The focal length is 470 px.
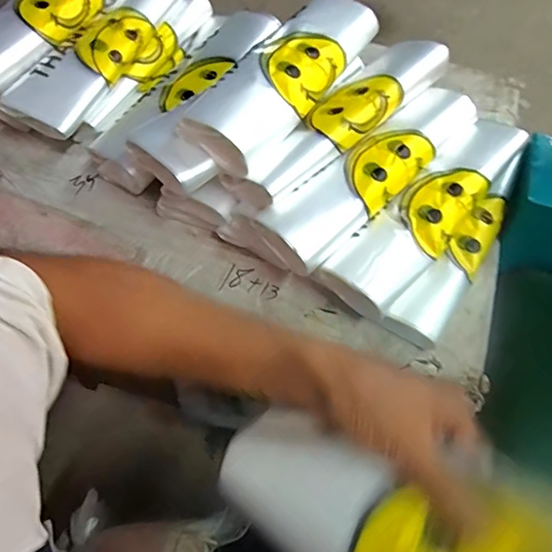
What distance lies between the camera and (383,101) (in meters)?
0.519

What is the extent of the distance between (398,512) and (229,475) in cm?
10.2

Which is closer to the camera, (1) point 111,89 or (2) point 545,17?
(1) point 111,89

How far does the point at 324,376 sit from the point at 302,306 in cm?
25.6

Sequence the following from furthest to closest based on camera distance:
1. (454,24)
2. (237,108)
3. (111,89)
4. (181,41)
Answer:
(454,24), (181,41), (111,89), (237,108)

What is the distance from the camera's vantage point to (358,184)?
1.612ft

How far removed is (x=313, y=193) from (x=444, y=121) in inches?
7.86

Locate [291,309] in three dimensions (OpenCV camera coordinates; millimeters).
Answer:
(18, 38, 523)

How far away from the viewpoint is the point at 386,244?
1.613ft

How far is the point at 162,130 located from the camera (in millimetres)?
489

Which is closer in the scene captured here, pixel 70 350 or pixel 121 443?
pixel 70 350

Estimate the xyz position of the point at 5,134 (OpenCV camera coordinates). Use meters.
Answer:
(-0.386, -0.202, 0.683)

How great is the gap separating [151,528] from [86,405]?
628 millimetres

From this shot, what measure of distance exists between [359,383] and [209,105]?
1.082 feet

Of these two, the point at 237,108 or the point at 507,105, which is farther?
the point at 507,105

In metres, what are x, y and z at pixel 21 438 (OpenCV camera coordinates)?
(-0.139, 0.089, 0.259)

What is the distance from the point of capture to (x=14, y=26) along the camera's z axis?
2.020 feet

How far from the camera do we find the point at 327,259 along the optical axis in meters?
0.477

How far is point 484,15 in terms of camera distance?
1.968m

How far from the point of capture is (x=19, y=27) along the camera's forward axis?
61.7 cm

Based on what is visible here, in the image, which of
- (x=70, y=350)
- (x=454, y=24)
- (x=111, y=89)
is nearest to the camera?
(x=70, y=350)

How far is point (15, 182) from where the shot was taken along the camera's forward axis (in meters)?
0.625

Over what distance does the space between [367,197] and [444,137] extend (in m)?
0.141
